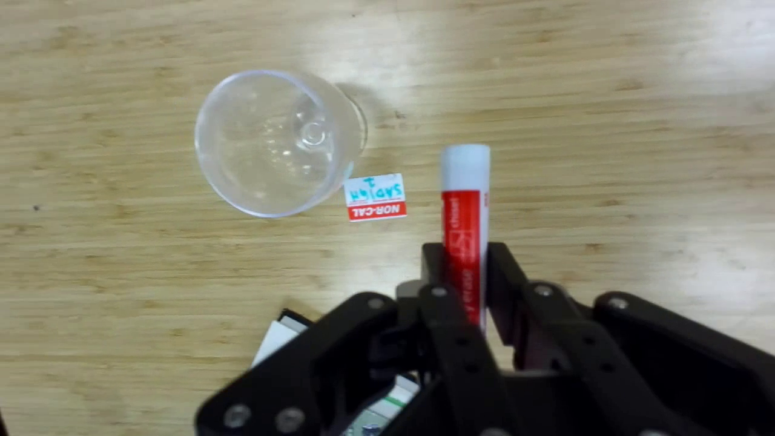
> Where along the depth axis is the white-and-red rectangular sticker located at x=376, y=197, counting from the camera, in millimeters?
381 millimeters.
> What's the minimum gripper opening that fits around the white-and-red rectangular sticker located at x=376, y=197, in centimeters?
5 centimeters.
